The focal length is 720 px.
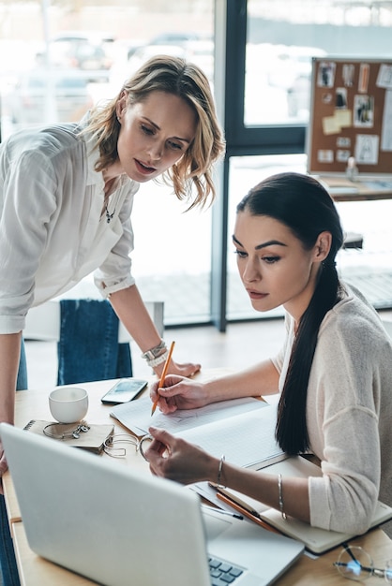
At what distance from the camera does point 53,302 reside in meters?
1.99

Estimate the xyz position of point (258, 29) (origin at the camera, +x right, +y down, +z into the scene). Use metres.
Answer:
(0.31, -1.30, 3.55)

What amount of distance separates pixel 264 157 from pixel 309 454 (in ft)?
8.66

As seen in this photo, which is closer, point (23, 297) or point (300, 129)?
point (23, 297)

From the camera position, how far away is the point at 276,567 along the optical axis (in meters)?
1.04

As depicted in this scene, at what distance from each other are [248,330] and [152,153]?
2469mm

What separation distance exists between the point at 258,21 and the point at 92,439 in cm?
272

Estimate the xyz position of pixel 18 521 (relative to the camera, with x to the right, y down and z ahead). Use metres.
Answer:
(-0.29, 0.38, 1.19)

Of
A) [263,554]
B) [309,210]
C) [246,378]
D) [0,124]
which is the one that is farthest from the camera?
[0,124]

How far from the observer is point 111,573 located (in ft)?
3.30

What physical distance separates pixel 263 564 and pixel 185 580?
187 millimetres

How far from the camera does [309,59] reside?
3.67 m

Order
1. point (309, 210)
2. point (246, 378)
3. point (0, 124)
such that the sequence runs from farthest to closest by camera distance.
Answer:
point (0, 124), point (246, 378), point (309, 210)

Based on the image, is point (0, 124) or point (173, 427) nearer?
point (173, 427)

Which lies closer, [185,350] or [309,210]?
[309,210]

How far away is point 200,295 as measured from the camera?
159 inches

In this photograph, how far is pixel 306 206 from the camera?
1293 mm

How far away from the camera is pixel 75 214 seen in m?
1.63

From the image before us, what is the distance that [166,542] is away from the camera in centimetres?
88

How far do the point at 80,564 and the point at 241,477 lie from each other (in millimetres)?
283

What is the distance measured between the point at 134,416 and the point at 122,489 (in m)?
0.66

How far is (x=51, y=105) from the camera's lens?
11.4 feet

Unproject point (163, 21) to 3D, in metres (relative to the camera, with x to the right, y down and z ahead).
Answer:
(-0.16, -1.31, 3.48)
